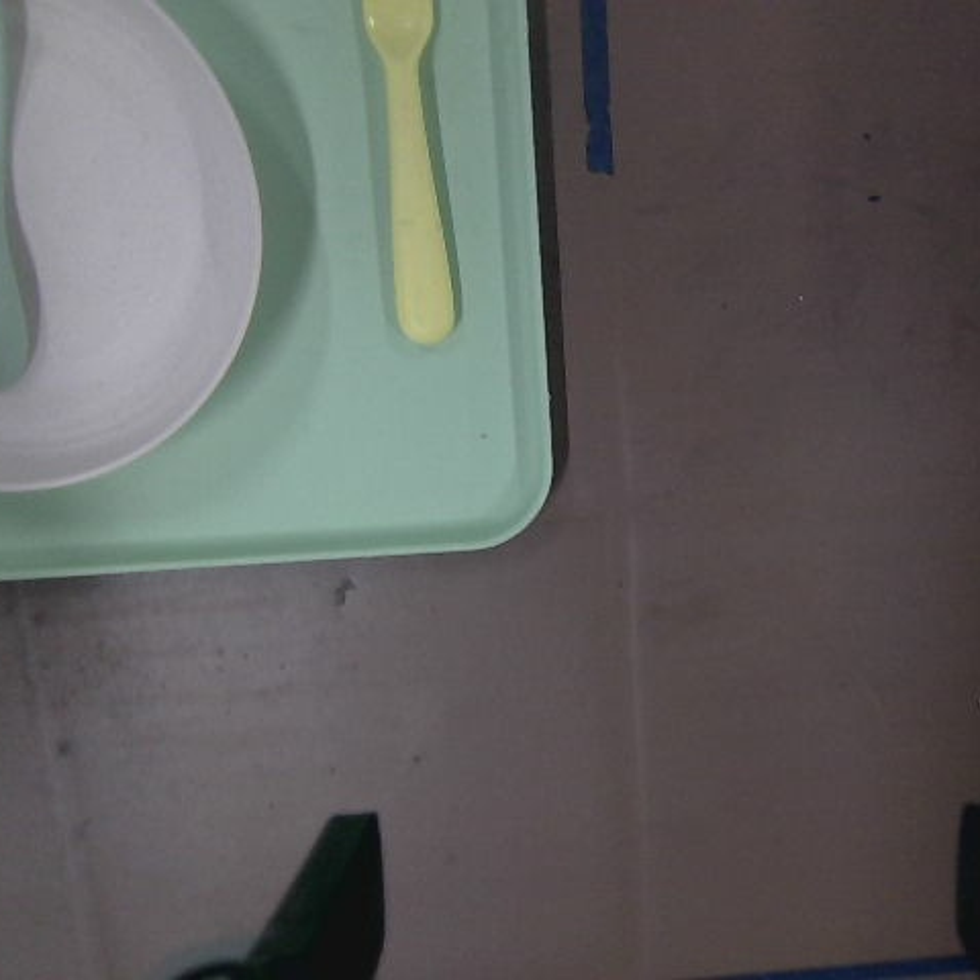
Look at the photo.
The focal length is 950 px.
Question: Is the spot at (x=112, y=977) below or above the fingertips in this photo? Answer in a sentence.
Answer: In the photo, the spot at (x=112, y=977) is below the fingertips.

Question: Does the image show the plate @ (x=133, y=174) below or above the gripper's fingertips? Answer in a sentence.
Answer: In the image, the plate @ (x=133, y=174) is above the gripper's fingertips.

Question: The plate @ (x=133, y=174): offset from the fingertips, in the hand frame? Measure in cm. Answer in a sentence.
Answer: Relative to the jaws and in their own frame, the plate @ (x=133, y=174) is 18.6 cm left, 15.4 cm up and 21.3 cm forward.

